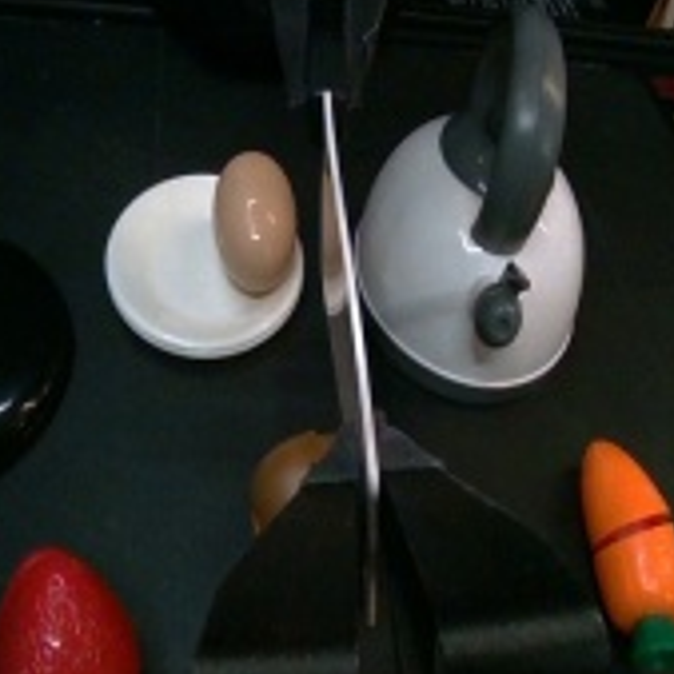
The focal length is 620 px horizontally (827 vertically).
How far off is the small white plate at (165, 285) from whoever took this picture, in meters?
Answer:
0.34 meters
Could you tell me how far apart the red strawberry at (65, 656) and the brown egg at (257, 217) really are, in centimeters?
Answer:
19 centimeters
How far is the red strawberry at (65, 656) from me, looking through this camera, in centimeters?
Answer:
20 centimeters
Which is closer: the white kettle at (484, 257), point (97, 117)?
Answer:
the white kettle at (484, 257)
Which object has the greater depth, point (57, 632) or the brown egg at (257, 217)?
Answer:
the brown egg at (257, 217)
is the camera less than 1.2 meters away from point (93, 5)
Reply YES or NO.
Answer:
YES
